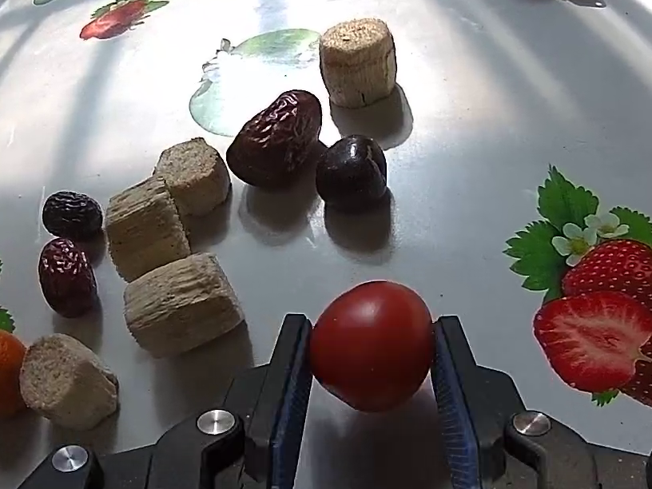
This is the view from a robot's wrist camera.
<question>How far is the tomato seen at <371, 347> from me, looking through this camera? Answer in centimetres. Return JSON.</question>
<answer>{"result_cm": 11}</answer>
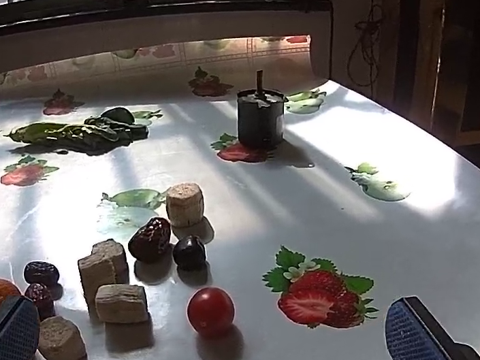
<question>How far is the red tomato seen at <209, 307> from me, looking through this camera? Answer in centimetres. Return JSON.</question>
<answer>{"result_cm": 25}</answer>
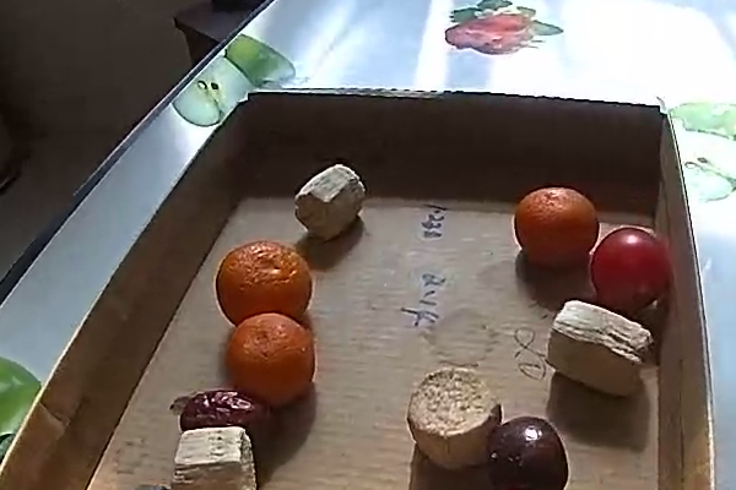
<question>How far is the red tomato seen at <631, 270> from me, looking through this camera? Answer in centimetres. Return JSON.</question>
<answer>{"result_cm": 27}</answer>
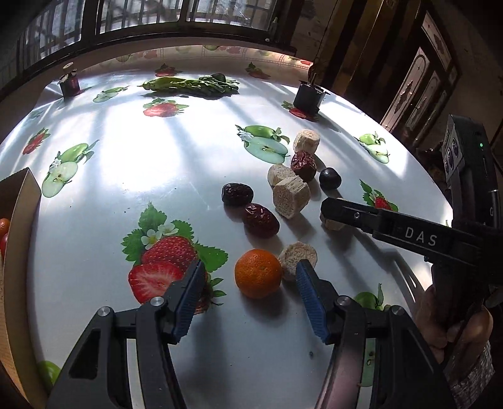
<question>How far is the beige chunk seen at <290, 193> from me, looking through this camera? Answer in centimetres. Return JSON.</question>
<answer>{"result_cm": 16}</answer>
